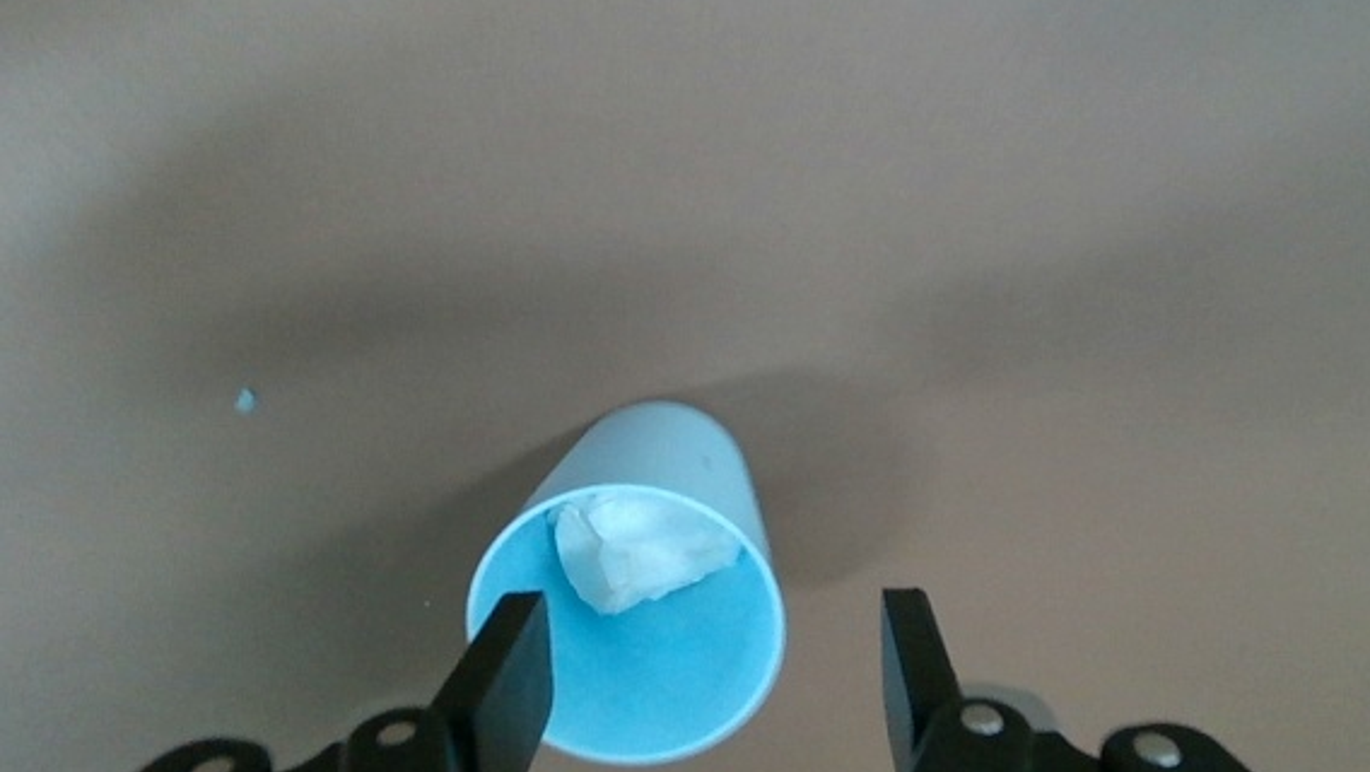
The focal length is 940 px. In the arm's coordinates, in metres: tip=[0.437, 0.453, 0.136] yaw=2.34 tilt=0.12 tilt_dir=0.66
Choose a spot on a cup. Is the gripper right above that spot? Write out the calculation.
Cup: at (662, 679)
Going straight down, the gripper lands at: (728, 517)
Error right in the picture ≈ -0.018 m
Error up in the picture ≈ -0.052 m
Picture right, in the arm's axes = (cos(yaw), sin(yaw)) = (cos(2.34), sin(2.34)) = (-0.696, 0.718)
Picture up, in the arm's axes = (-sin(yaw), cos(yaw)) = (-0.718, -0.696)
Move = error right × picture right + error up × picture up = -0.018 × (-0.696, 0.718) + (-0.052) × (-0.718, -0.696) = (0.050, 0.023) m
Target = tip + move = (0.437, 0.453) + (0.050, 0.023) = (0.487, 0.476) m
Distance to move = √(0.050² + 0.023²) = 0.055 m
Lined up (within 0.02 m)? 0.055 ≥ 0.02, so no
